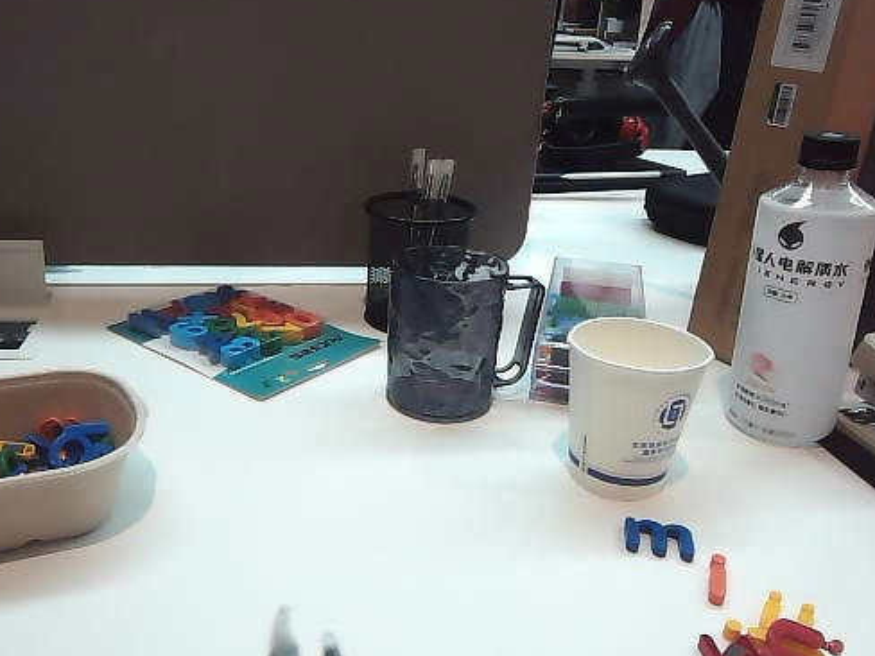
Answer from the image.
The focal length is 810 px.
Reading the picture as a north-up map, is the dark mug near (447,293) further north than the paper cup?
yes
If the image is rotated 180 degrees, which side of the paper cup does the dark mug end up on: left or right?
right
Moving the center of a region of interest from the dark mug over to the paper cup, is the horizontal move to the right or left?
right
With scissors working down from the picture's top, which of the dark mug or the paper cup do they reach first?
the dark mug
